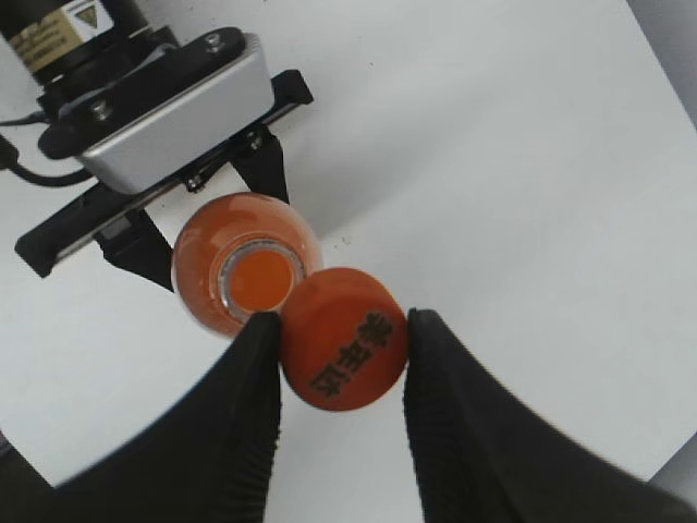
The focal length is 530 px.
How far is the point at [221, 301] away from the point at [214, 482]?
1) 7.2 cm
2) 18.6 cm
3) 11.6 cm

3)

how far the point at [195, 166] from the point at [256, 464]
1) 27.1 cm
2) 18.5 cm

2)

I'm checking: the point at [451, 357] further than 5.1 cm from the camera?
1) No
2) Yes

2)

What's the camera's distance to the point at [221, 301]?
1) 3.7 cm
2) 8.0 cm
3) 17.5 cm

3)

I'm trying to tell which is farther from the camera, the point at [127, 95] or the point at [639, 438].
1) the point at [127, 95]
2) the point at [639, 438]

2)

